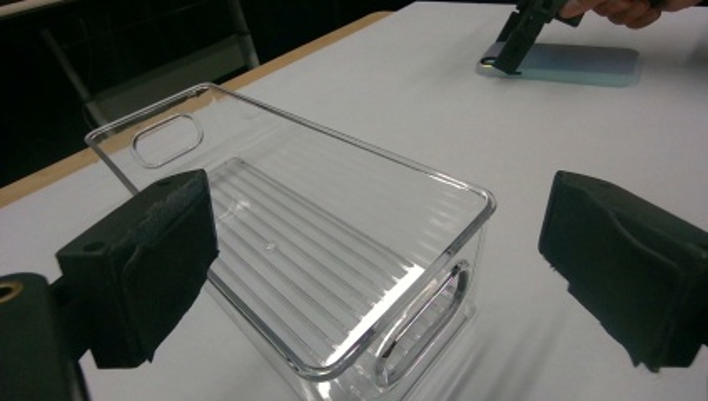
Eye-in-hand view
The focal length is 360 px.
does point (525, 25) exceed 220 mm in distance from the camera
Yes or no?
Yes.

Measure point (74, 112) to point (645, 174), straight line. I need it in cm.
roughly 178.6 cm

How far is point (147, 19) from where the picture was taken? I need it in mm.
Somewhere near 1511 mm.

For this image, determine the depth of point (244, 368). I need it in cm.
18.3 cm from the camera.

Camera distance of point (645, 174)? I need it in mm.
The camera is 251 mm from point (645, 174).

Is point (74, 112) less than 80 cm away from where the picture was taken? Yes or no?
No.

